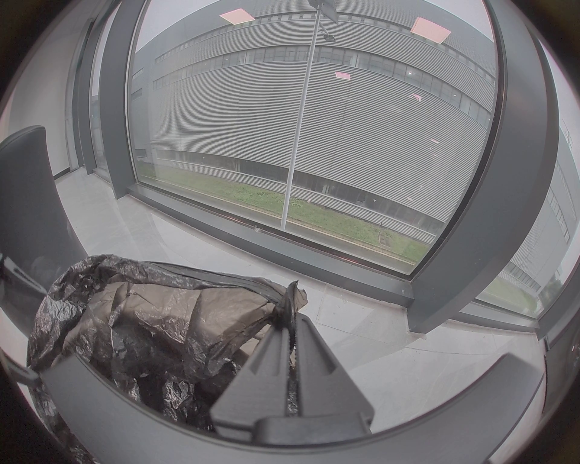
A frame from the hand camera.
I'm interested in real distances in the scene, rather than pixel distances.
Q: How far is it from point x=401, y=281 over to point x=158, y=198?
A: That's roughly 38.7 inches.
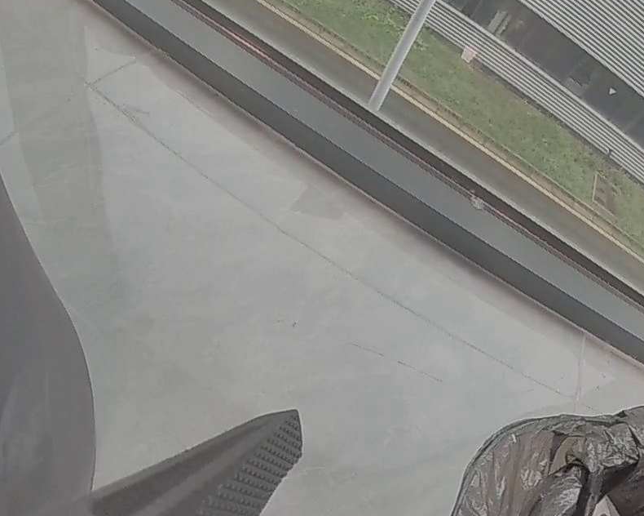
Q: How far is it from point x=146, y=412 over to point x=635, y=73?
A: That's roughly 24.2 inches.
